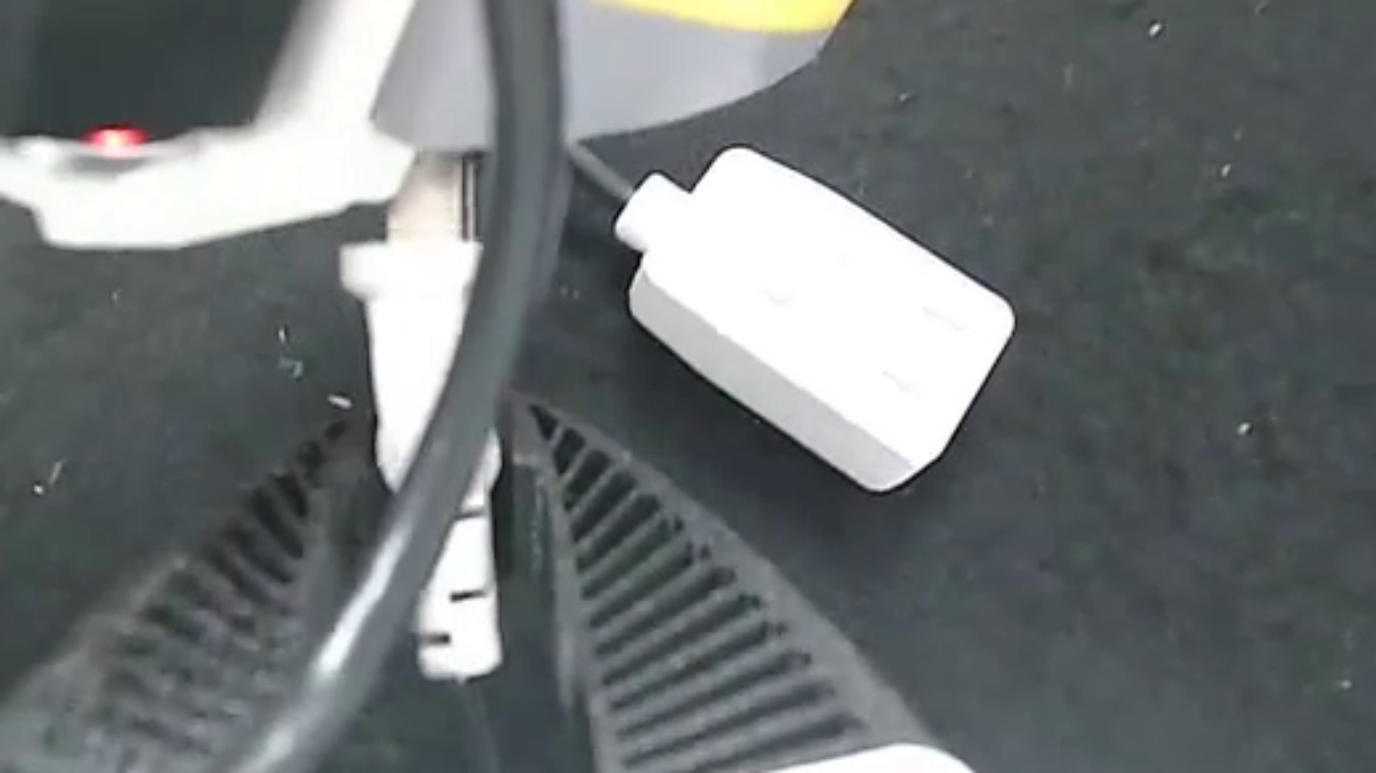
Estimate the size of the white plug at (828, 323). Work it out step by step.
Real size ≈ 5.5 cm
Opposite edges: (636, 195), (963, 413)
Apparent size = √((963 - 636)² + (413 - 195)²) = 393 px
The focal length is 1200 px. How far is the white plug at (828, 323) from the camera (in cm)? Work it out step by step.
Depth = focal length × real size / apparent size = 1200 × 5.5 / 393 = 16.8 cm
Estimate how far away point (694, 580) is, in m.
0.10
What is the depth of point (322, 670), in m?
0.09
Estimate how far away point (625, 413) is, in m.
0.18
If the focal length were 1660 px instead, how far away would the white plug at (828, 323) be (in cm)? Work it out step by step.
Depth = focal length × real size / apparent size = 1660 × 5.5 / 393 = 23.2 cm
